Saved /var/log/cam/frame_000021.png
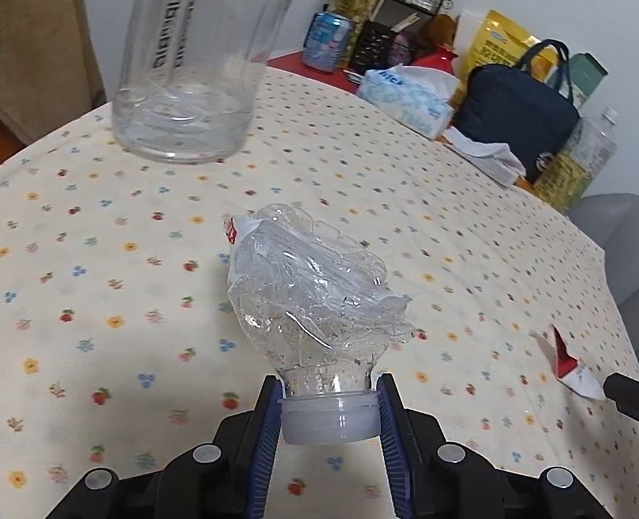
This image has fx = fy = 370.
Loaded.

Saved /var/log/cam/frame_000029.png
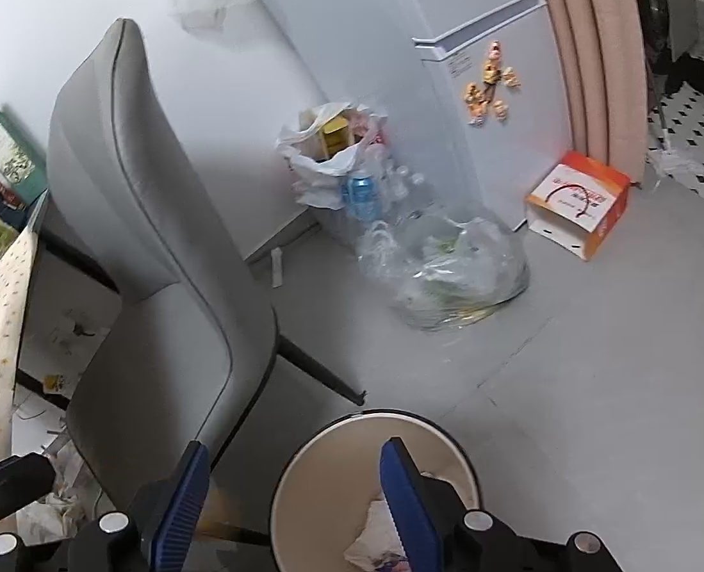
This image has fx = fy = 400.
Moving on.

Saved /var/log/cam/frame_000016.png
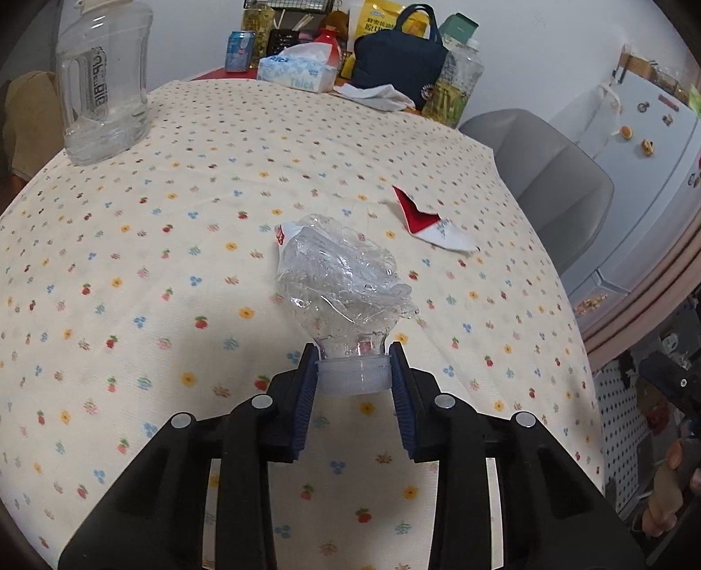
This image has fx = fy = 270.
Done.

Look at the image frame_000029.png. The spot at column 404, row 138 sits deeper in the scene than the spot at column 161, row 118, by 56.1 centimetres.
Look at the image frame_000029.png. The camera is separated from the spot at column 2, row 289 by 37.6 centimetres.
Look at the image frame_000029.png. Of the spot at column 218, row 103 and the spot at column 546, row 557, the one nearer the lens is the spot at column 546, row 557.
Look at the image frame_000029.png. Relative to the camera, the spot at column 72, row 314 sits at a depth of 102.9 centimetres.
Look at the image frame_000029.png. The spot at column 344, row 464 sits 48.2 centimetres from the camera.
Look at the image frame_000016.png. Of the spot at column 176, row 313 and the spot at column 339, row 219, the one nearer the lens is the spot at column 176, row 313.
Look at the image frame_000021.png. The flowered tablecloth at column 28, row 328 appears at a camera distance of 13.0 centimetres.
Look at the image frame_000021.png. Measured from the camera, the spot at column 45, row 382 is 11.7 centimetres away.
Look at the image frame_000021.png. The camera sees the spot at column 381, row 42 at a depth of 71.4 centimetres.
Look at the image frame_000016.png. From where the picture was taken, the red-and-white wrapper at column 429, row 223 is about 22.2 centimetres away.
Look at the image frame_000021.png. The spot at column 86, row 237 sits 18.0 centimetres from the camera.
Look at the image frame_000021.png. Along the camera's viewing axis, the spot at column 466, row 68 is 70.8 centimetres out.
